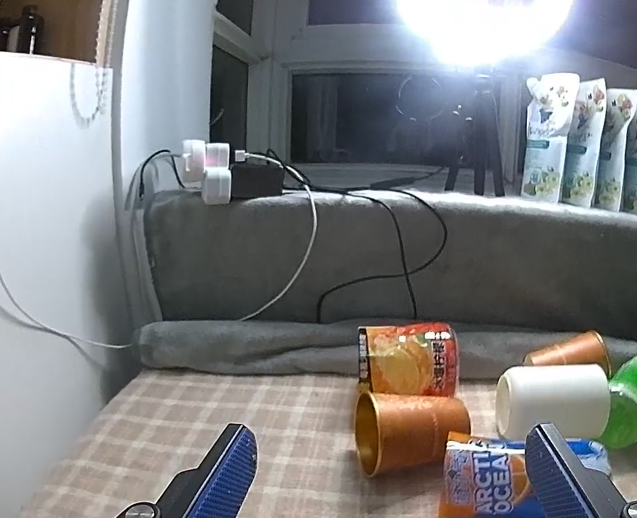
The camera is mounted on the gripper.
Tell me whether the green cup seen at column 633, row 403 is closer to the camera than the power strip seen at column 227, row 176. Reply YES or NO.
YES
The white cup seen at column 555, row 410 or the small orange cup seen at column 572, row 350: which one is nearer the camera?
the white cup
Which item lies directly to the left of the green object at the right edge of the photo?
A white cylindrical container lies directly to the left of the green object.
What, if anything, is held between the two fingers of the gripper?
Nothing is held between the two fingers of the gripper.
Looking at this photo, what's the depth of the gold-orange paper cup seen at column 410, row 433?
11.3 in
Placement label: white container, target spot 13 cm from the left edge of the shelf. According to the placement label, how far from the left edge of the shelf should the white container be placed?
The white container should be placed 13 cm from the left edge of the shelf.
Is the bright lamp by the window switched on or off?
The bright lamp by the window is switched on.
